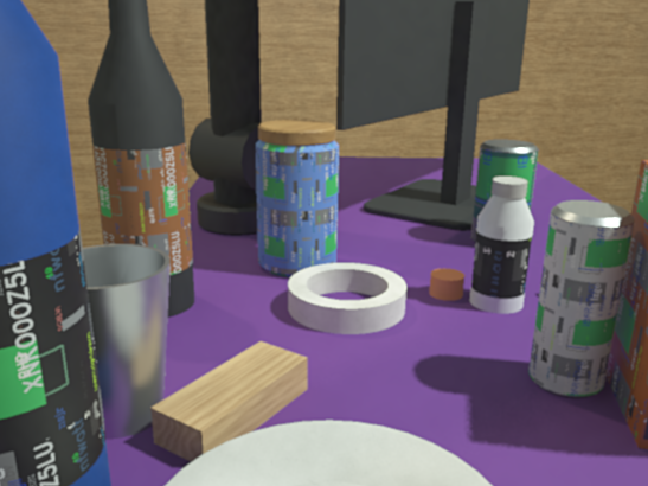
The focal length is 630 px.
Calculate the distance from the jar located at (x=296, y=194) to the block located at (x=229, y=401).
~27.3cm.

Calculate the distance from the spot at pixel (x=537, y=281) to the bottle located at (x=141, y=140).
~41.5cm.

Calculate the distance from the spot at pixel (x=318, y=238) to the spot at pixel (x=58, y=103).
~39.2cm.

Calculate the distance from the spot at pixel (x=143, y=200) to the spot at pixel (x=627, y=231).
~36.5cm.

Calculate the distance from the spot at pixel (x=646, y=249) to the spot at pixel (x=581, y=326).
~6.5cm.

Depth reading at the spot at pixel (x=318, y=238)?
~64.1cm.

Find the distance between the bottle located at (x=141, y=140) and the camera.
~50.6cm.

